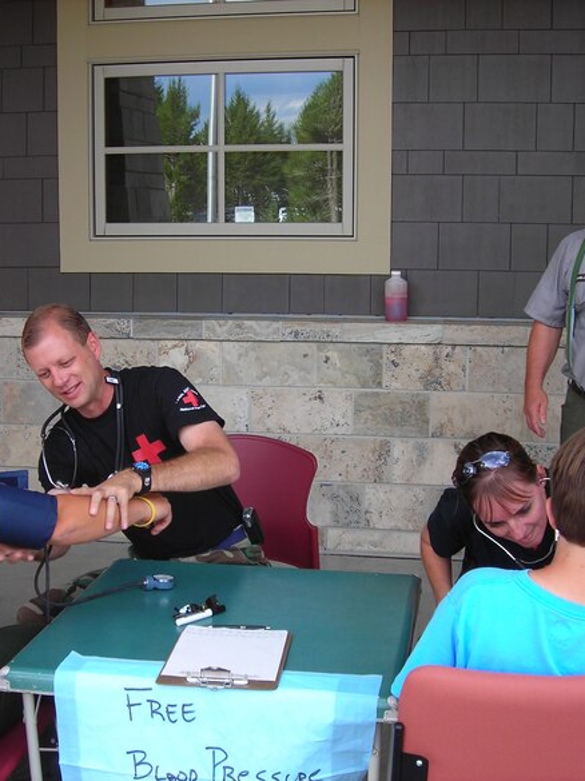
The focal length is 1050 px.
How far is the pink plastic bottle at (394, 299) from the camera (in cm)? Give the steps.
Endpoints: (396, 270), (396, 322)
Physical span ≈ 23.5 cm
Span in pixels = 322 − 270 = 52 px
Depth = focal length × physical span ÷ span in pixels = 1050 × 23.5 ÷ 52 = 474.5 cm
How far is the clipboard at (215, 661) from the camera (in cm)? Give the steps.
Endpoints: (169, 654), (286, 658)
Physical span ≈ 22.2 cm
Span in pixels = √((286 − 169)² + (658 − 654)²) = 117 px
Depth = focal length × physical span ÷ span in pixels = 1050 × 22.2 ÷ 117 = 199.2 cm
